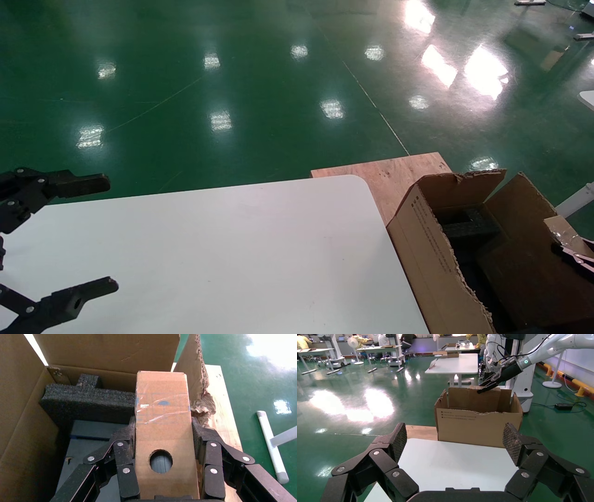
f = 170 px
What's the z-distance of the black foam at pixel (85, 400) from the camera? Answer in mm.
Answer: about 363 millimeters
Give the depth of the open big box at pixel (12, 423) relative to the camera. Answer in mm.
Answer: about 296 millimeters
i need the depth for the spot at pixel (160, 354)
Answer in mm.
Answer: about 361 millimeters
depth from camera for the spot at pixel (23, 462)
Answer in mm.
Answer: about 325 millimeters
